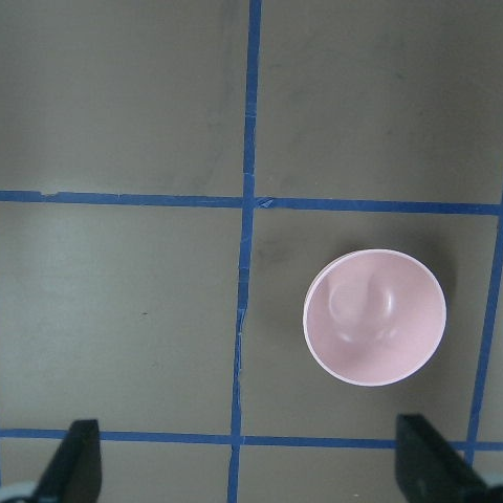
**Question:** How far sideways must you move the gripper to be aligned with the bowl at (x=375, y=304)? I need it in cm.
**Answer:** 14.3 cm to the right

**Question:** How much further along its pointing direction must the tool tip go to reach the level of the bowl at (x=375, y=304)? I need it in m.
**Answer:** roughly 0.299 m

